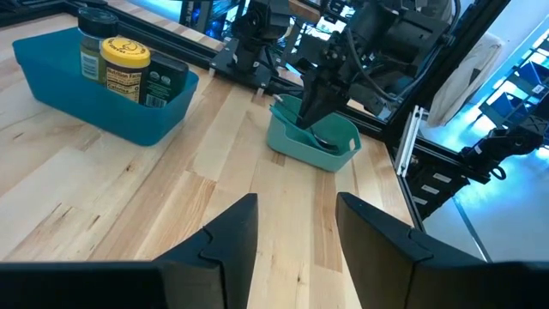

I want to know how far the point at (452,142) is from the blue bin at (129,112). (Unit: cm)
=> 333 cm
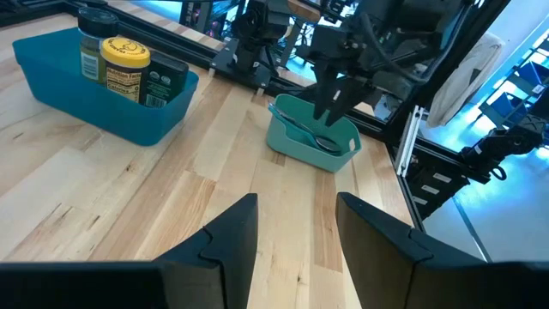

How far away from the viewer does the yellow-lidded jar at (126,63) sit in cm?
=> 30 cm
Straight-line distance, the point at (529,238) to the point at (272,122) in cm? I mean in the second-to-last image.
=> 285 cm
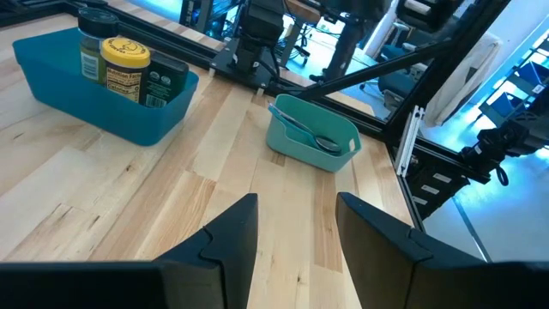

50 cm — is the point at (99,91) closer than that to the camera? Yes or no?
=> Yes
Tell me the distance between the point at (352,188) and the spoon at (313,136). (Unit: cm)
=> 11 cm
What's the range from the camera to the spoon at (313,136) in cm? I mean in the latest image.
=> 48 cm
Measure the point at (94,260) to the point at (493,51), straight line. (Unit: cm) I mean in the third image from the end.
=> 231 cm
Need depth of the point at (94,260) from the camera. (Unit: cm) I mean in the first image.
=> 24 cm
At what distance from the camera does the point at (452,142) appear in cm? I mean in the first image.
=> 294 cm
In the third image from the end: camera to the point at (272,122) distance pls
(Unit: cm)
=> 44 cm
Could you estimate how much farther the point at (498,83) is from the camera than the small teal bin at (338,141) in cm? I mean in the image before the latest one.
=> 306 cm
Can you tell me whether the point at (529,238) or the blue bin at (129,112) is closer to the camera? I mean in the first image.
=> The blue bin at (129,112)
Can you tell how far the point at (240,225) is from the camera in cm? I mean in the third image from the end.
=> 8 cm
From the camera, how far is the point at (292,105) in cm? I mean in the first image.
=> 49 cm
